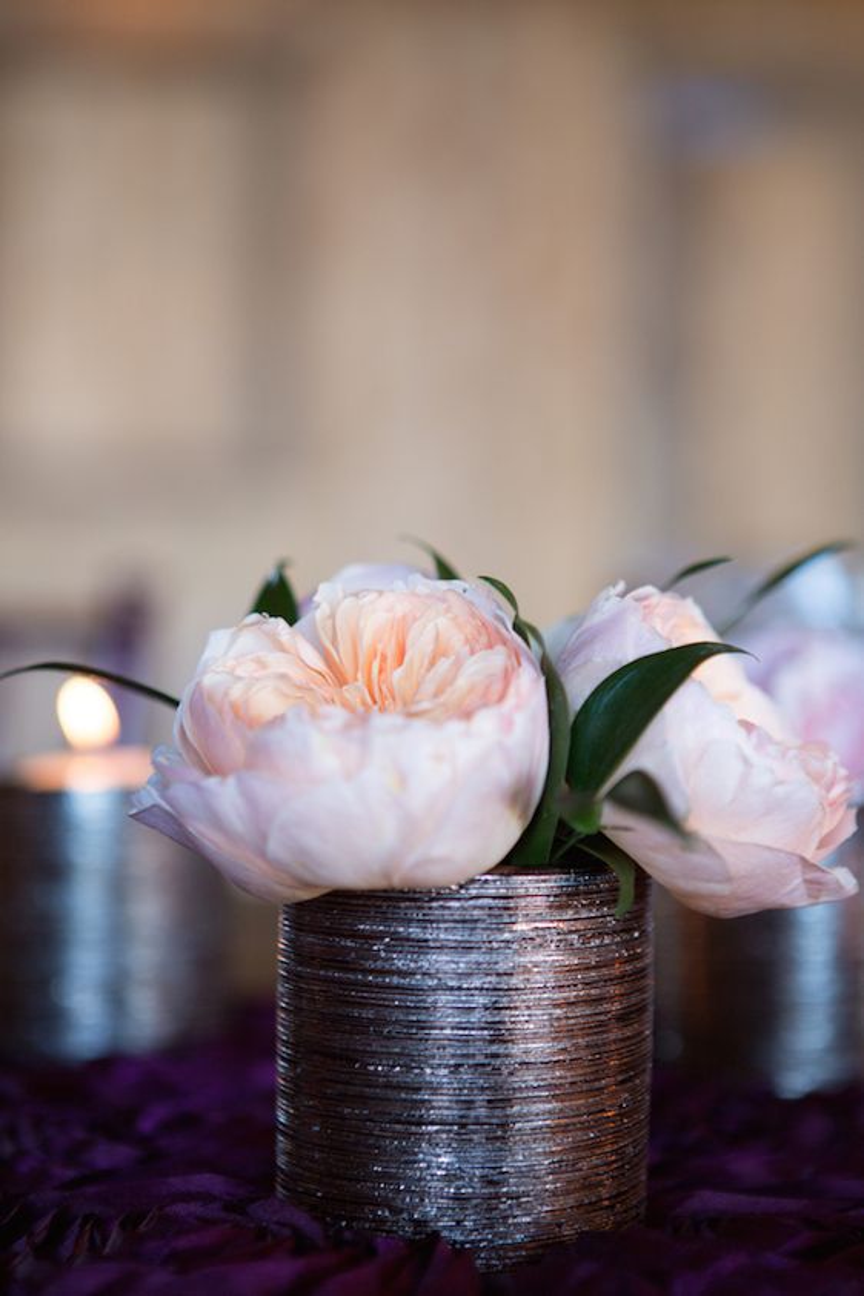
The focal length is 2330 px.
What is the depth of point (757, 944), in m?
0.685
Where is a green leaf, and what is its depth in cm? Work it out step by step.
Pixel: (554, 775)
Edges: (535, 867), (541, 641)
Size in pixels = sqrt((541 - 535)^2 + (867 - 641)^2) = 226 px
Physical size ≈ 4.9 cm
Depth = focal length * physical size / size in pixels = 2330 * 4.9 / 226 = 50.5 cm
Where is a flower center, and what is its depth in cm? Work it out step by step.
Pixel: (382, 658)
Edges: (234, 677), (514, 646)
Size in pixels = sqrt((514 - 234)^2 + (677 - 646)^2) = 282 px
Physical size ≈ 6.1 cm
Depth = focal length * physical size / size in pixels = 2330 * 6.1 / 282 = 50.4 cm
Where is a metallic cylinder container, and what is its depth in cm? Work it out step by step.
Pixel: (468, 1061)
Edges: (277, 1138), (649, 987)
Size in pixels = sqrt((649 - 277)^2 + (1138 - 987)^2) = 401 px
Physical size ≈ 8.7 cm
Depth = focal length * physical size / size in pixels = 2330 * 8.7 / 401 = 50.6 cm
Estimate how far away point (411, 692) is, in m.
0.499
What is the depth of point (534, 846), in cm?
50.8
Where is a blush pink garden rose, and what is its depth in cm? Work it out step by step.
Pixel: (358, 743)
Edges: (134, 807), (543, 684)
Size in pixels = sqrt((543 - 134)^2 + (807 - 684)^2) = 427 px
Physical size ≈ 8.8 cm
Depth = focal length * physical size / size in pixels = 2330 * 8.8 / 427 = 48.0 cm
